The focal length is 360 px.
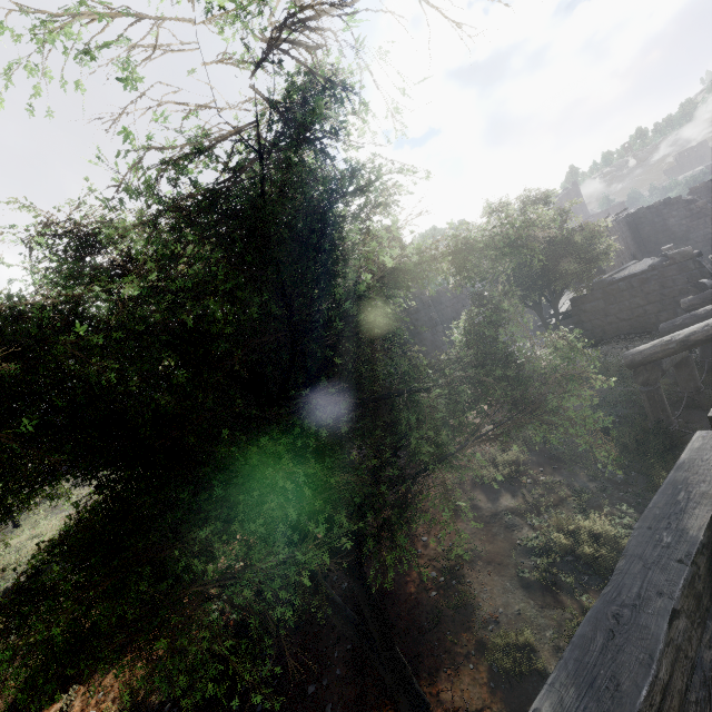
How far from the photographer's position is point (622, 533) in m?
6.31

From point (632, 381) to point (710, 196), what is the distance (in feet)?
112

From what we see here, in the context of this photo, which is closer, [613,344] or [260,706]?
[260,706]

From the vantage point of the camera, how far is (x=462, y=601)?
5918 millimetres

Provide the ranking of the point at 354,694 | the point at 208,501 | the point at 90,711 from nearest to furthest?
1. the point at 208,501
2. the point at 354,694
3. the point at 90,711

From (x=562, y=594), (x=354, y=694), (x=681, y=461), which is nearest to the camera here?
(x=681, y=461)

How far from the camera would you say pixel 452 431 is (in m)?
3.87

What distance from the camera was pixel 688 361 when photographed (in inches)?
363

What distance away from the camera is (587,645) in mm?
2047

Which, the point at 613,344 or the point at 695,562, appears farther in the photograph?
the point at 613,344

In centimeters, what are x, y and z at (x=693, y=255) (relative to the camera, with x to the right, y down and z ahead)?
(1226, -365, 1292)

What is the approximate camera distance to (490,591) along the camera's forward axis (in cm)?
596

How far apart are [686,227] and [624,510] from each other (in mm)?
31191

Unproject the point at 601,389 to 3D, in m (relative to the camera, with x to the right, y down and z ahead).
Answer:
(7.90, 1.09, 11.47)

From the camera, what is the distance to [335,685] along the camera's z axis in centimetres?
524

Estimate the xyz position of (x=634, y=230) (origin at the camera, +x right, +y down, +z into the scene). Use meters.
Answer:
(22.79, -10.23, 29.11)

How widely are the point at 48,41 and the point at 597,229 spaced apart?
16.2m

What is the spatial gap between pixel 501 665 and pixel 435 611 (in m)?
1.18

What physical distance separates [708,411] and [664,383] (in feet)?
5.75

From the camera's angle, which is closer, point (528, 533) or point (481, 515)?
point (528, 533)

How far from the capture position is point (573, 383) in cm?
315

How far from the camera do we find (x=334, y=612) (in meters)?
4.73

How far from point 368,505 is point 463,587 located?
417 centimetres
